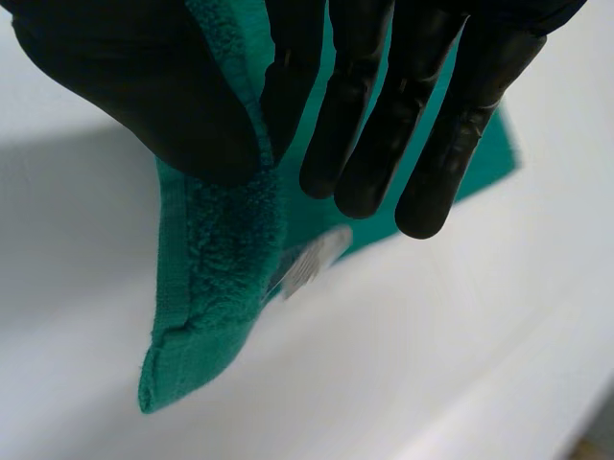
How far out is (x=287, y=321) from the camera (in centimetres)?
27.2

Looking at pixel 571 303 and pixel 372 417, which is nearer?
pixel 372 417

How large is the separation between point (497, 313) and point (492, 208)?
0.354 ft

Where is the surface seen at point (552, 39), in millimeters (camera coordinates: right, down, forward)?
(307, -232, 463)

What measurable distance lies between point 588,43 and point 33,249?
26.76 inches

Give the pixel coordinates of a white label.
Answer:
[311,260]

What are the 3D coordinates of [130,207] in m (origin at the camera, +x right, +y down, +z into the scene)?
(-0.103, -0.012, 0.225)

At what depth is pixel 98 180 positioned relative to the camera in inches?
8.53

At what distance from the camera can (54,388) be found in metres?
0.210

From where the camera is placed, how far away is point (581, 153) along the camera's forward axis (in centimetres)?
48.3

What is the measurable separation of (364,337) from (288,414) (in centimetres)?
8.2

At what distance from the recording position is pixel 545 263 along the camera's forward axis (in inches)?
16.76

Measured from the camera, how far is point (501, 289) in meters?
0.385

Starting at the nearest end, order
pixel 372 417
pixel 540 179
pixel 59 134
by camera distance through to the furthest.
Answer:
pixel 59 134 < pixel 372 417 < pixel 540 179

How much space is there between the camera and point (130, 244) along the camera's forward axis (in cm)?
22.5

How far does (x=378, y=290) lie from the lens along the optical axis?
1.016ft

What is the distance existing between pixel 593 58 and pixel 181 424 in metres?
0.662

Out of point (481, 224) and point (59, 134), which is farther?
point (481, 224)
